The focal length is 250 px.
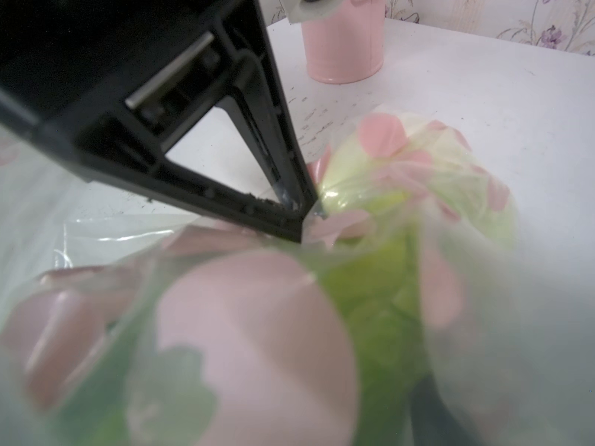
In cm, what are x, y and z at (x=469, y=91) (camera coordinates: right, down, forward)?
(16.8, -11.9, 22.7)

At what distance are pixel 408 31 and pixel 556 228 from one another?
1.048 ft

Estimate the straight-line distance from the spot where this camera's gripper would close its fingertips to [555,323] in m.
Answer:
0.112

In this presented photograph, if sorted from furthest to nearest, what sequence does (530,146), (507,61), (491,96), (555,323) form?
(507,61)
(491,96)
(530,146)
(555,323)

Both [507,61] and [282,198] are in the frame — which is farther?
[507,61]

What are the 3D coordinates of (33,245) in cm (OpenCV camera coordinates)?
(-19.4, 1.5, 20.5)

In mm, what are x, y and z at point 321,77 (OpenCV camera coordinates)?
(28, -154, 283)

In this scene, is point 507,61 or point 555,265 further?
point 507,61

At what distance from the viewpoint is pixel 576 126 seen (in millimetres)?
177

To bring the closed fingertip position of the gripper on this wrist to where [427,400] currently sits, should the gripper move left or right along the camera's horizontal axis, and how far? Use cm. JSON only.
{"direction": "right", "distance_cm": 2.9}

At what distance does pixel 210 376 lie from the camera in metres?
0.064

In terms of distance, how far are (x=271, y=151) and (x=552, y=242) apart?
0.531 feet

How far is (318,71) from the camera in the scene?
0.281 m

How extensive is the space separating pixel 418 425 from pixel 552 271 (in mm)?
110

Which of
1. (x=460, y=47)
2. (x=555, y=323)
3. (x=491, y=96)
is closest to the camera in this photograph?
(x=555, y=323)

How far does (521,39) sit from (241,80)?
38.9cm

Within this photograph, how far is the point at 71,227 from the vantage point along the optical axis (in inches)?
8.16

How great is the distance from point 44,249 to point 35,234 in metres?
0.023

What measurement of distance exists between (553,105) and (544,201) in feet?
0.379

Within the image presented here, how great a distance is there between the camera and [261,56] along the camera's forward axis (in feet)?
0.266

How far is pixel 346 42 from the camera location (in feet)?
0.826

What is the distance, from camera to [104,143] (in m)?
0.067

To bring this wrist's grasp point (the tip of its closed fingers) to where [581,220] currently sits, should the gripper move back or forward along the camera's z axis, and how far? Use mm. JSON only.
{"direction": "forward", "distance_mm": 38}

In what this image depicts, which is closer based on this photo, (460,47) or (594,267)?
(594,267)

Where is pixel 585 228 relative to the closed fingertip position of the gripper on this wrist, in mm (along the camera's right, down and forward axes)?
(158, -47, 35)

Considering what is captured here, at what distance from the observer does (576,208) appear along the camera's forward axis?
0.452 feet

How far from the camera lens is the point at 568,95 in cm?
19.9
